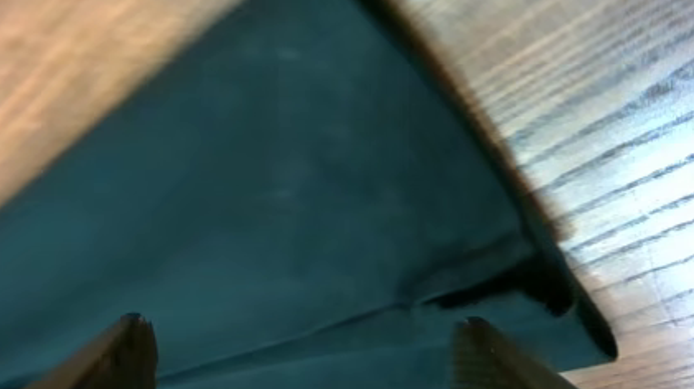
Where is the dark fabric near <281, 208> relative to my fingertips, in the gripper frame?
0.8 cm left, 3.1 cm down, 9.8 cm forward
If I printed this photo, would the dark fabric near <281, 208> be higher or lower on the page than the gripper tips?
higher
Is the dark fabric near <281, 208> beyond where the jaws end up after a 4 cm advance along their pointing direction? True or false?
true
